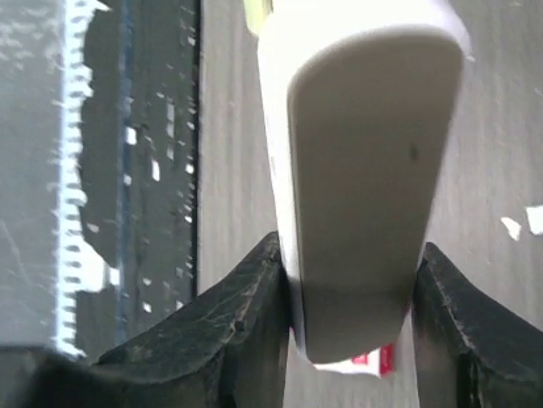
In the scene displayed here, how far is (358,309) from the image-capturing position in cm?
11.9

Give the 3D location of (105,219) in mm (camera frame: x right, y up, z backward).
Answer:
(-110, -10, -409)

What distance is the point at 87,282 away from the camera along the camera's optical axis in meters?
0.42

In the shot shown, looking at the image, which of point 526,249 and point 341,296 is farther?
point 526,249

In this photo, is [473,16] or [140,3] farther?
[140,3]

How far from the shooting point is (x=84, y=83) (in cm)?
42.7

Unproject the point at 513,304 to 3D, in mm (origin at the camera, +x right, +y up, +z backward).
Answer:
(110, -46, -247)

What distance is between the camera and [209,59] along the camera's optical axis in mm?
361

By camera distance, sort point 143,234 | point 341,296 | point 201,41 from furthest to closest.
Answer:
point 143,234
point 201,41
point 341,296

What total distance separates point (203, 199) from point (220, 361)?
288mm

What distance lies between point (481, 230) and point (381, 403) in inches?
4.03

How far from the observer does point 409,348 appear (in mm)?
77

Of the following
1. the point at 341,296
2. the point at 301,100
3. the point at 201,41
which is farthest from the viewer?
the point at 201,41

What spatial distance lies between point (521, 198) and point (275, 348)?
202 mm

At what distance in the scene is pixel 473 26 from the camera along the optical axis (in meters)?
0.26

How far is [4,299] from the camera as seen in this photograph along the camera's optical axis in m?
0.48

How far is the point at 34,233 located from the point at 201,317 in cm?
39.7

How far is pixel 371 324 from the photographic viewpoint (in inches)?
4.92

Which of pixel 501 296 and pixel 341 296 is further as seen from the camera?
pixel 501 296

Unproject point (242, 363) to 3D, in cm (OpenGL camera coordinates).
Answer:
(-0.3, -1.9, -7.1)

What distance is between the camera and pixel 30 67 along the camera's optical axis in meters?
0.47

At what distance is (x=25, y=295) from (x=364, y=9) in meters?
0.45

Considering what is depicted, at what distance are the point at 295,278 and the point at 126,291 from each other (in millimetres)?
310
